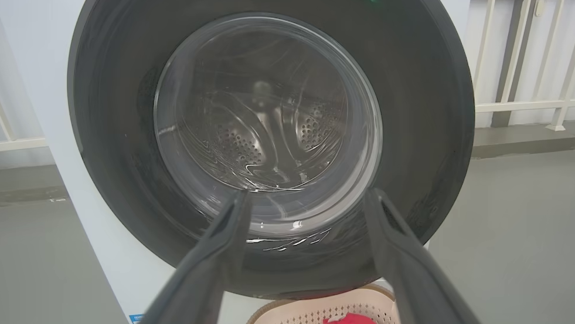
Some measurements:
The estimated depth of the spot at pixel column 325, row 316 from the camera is 571 mm.
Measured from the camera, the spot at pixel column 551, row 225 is 956 mm away.
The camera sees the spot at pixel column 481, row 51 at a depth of 1285 mm.
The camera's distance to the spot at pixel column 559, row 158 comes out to 1417 mm.
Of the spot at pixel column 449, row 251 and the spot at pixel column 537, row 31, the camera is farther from the spot at pixel column 537, row 31.
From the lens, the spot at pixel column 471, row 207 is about 1075 mm away.
